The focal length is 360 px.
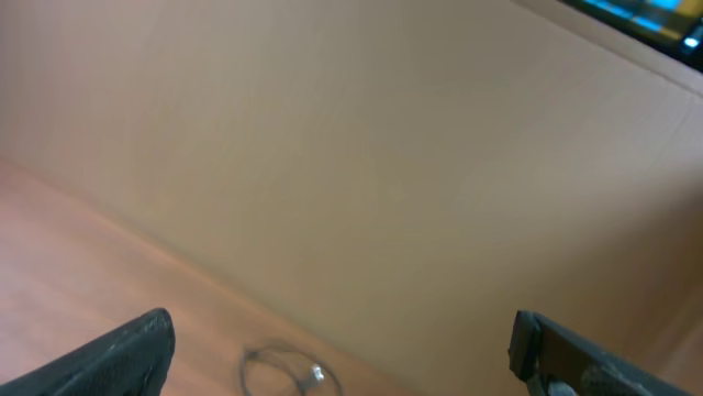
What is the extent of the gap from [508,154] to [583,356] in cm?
63.6

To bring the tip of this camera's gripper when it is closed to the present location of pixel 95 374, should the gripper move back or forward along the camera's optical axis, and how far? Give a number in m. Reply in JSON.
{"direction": "back", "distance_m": 0.030}

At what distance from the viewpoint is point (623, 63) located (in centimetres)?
60.0

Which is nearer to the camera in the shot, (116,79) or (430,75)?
(430,75)

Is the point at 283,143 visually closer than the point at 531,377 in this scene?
No

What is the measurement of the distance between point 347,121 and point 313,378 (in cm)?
46.7

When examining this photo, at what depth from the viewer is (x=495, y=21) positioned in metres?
0.62

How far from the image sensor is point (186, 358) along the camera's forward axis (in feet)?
1.72

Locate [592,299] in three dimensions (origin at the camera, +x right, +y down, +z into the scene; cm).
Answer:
(45.2, 18.9, 65.2)

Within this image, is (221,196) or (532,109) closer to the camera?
(532,109)

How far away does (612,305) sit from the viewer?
2.124 feet

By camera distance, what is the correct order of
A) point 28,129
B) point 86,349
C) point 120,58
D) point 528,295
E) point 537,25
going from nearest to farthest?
point 86,349 → point 537,25 → point 528,295 → point 120,58 → point 28,129

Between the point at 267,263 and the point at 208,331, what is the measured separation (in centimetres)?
18.4

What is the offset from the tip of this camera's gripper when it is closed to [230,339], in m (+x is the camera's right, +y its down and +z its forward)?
(-0.201, 0.207, 0.510)

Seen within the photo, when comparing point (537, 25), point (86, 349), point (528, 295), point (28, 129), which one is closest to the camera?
point (86, 349)

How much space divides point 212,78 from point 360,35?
305 millimetres

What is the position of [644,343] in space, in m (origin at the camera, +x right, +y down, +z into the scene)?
(0.542, 0.268, 0.646)

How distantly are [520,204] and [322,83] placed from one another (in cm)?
43.3

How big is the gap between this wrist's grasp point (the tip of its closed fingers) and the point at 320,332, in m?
0.69

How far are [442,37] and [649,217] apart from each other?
19.12 inches

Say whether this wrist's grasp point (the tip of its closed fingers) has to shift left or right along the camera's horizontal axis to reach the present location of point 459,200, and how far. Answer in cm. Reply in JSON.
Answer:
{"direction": "right", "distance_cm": 21.0}

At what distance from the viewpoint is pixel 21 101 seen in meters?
0.78

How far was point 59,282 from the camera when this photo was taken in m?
0.54

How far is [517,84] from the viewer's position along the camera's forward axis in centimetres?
62.9

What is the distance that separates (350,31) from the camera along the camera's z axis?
0.66 m

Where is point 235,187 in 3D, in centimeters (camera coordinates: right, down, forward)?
(-23.1, -2.0, 73.2)

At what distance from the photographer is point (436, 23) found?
0.64m
